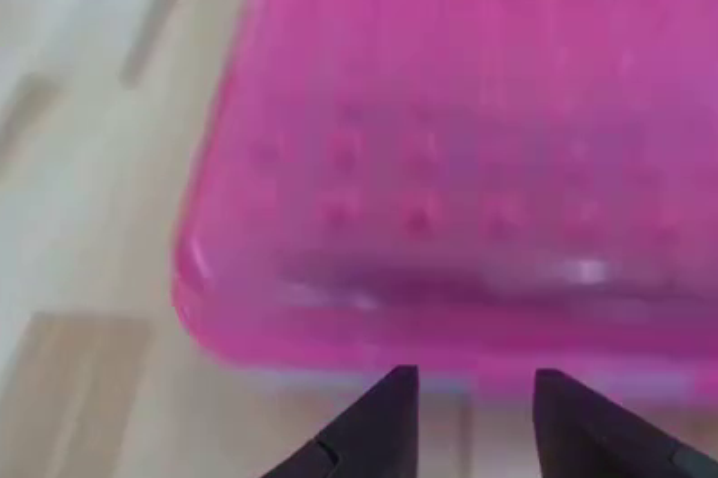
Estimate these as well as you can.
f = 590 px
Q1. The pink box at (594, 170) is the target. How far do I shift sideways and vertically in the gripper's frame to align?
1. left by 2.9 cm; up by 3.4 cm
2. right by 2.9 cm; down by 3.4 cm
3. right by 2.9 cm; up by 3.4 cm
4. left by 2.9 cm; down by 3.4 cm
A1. 3.

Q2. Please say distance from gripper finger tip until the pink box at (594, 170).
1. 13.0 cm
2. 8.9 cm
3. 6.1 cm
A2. 3.

